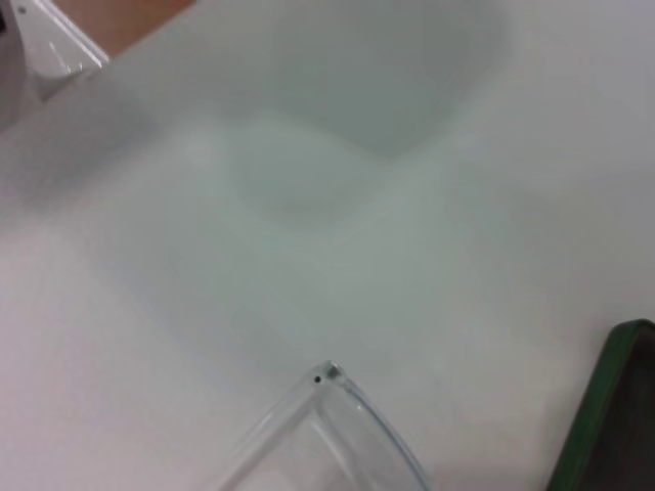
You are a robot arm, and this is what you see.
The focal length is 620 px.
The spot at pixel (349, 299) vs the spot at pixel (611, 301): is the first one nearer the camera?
yes
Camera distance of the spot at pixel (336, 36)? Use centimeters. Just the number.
29.9
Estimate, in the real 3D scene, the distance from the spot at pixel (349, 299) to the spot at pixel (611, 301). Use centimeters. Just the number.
13.9
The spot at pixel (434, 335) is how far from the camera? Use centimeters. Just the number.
28.2
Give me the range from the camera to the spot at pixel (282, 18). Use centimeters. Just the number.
29.2
